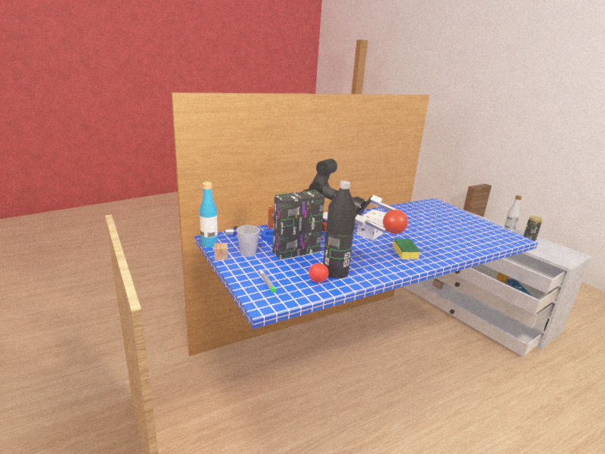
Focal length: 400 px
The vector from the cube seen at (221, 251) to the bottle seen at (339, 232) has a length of 0.41 m.
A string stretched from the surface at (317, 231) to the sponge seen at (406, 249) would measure 0.33 m.
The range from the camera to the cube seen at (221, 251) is 1.36 m.
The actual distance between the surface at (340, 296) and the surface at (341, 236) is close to 0.18 m.
